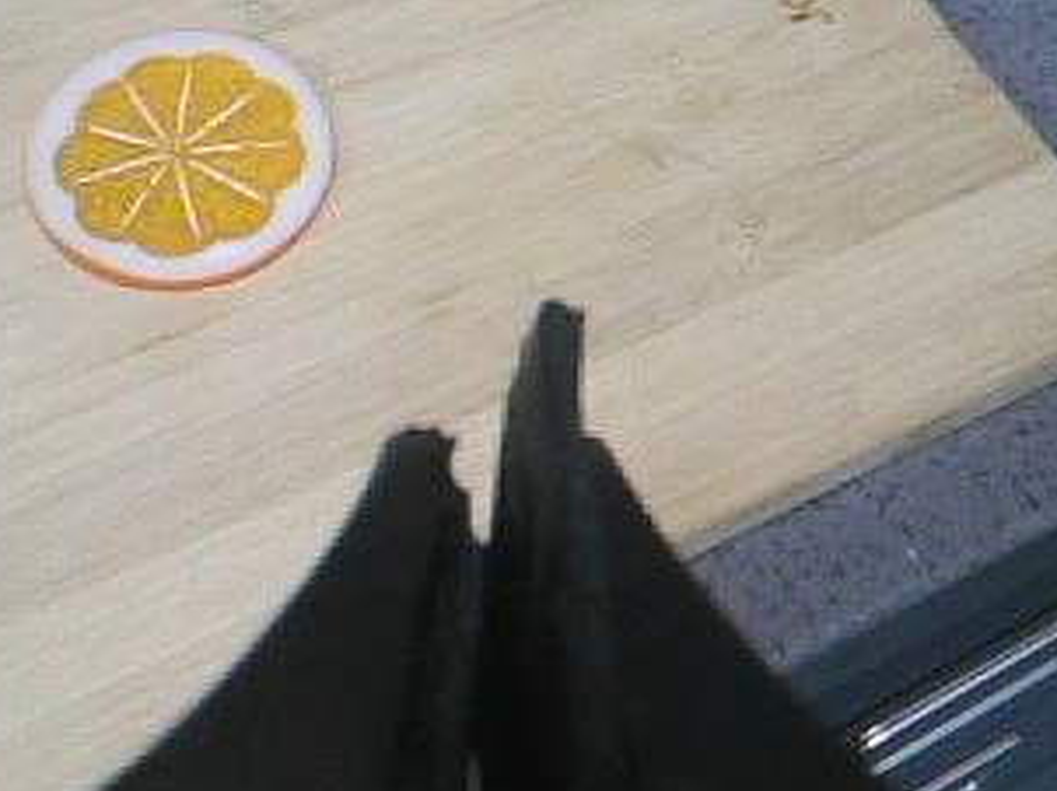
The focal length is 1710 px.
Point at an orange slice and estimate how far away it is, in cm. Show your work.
Position in the image: (180, 155)
Endpoints: (26, 161), (330, 161)
Span in the image = 330 − 26 = 304 px
Real span ≈ 5.6 cm
Depth = focal length × real span ÷ span in the image = 1710 × 5.6 ÷ 304 = 31.5 cm
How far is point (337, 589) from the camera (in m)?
0.10
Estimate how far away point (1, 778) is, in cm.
26.3
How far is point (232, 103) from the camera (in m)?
0.33
